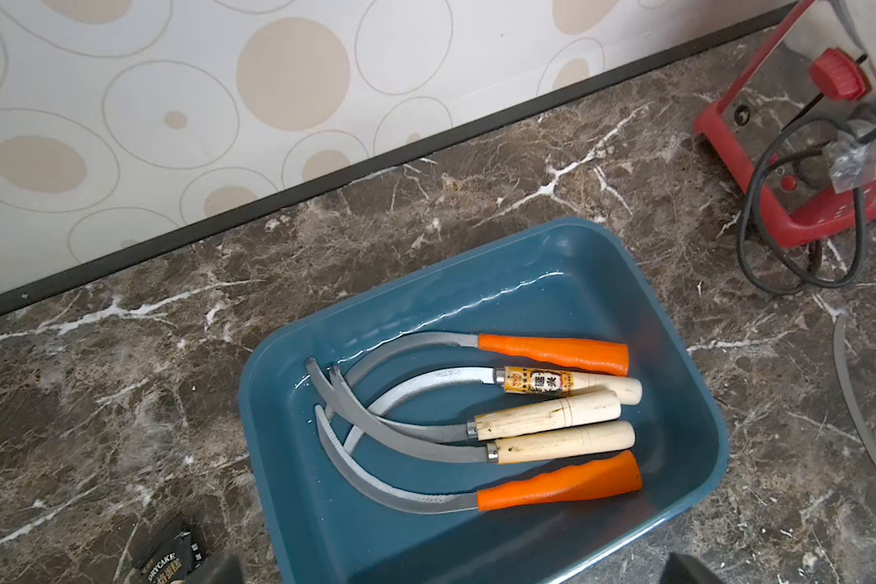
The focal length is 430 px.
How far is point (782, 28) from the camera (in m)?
0.41
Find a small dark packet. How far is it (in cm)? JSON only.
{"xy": [173, 555], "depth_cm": 33.9}
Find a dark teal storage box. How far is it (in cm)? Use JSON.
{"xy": [396, 582], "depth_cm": 35.3}
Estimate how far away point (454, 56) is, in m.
0.45
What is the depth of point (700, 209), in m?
0.49
